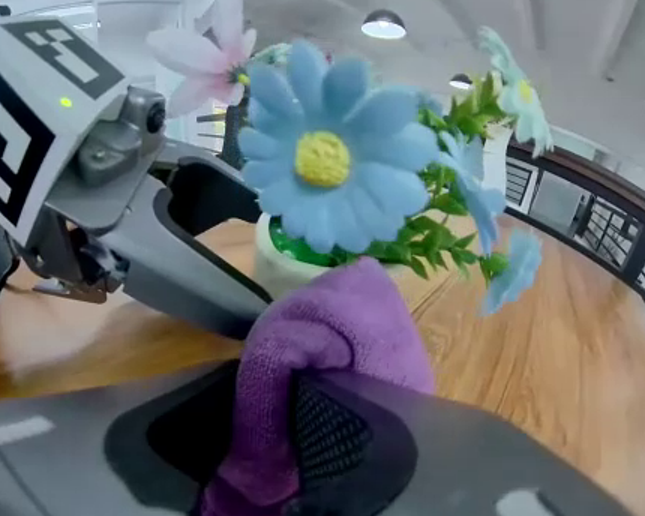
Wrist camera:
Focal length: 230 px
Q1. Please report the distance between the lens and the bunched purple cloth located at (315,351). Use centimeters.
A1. It's about 9.7 centimeters away.

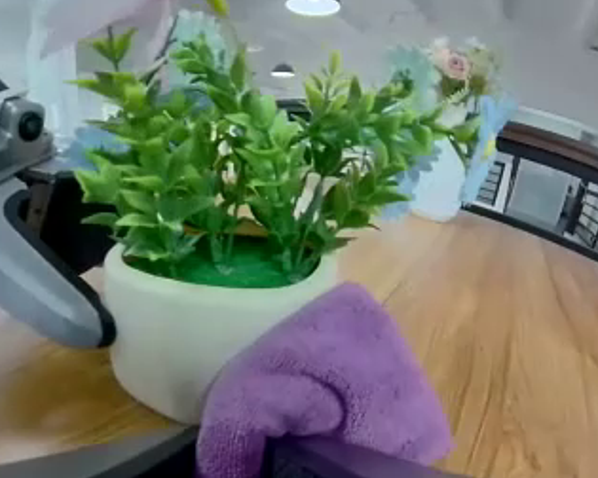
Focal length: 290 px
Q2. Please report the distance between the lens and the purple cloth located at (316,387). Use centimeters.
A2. It's about 9.1 centimeters away.

